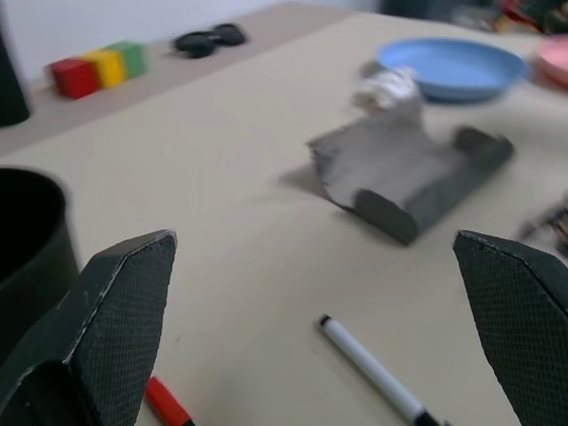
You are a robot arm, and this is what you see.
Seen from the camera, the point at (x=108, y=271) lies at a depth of 70 mm.
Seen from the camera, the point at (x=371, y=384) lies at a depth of 204 mm.
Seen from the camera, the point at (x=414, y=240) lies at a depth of 286 mm.
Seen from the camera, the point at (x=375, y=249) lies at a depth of 283 mm.
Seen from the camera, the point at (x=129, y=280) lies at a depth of 73 mm.
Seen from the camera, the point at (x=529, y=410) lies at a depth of 72 mm.
